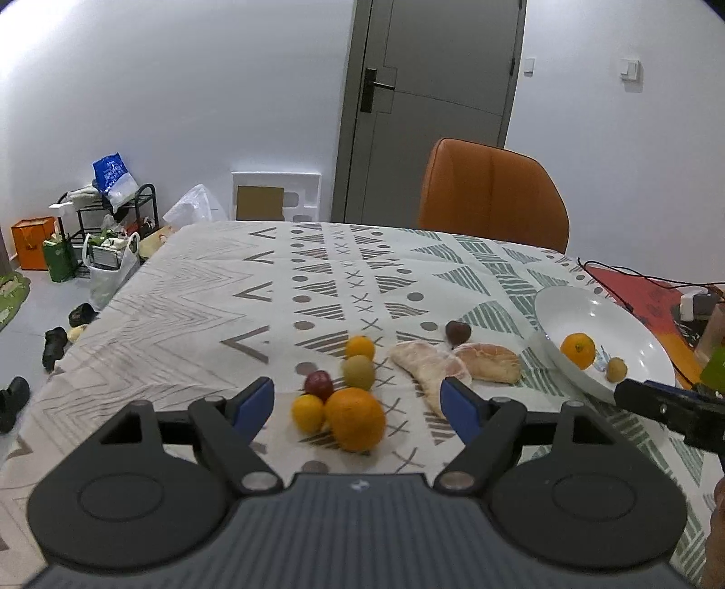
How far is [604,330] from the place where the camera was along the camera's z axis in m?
0.356

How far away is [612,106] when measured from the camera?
2.642 feet

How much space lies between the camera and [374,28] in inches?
48.51

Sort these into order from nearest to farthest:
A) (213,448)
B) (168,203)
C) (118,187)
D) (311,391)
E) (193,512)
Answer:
(193,512) < (213,448) < (311,391) < (118,187) < (168,203)

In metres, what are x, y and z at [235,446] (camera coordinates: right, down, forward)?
(-0.029, 0.034, 0.070)

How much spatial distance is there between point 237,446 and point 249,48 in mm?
1787

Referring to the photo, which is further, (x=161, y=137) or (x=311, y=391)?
(x=161, y=137)

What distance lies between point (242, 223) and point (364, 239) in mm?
203

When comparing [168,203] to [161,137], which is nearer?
[161,137]

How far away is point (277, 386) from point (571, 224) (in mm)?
1351

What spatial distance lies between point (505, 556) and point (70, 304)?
206.0 centimetres

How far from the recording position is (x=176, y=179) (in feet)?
5.055

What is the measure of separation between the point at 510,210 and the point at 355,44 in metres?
1.164

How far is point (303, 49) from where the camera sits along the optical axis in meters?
1.272

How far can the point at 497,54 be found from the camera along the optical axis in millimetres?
1315

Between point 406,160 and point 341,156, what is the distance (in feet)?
1.104

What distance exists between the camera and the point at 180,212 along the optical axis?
1.419 meters

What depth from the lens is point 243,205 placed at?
1.616 metres

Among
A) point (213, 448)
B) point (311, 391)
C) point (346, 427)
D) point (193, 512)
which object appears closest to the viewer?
point (193, 512)

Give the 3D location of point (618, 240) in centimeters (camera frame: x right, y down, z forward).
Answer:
(90.4, -21.6, 90.2)

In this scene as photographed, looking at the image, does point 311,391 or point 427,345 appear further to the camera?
point 427,345

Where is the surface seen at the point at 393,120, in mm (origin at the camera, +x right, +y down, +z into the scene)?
(176, -911, 1513)

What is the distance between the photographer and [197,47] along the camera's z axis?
3.842ft
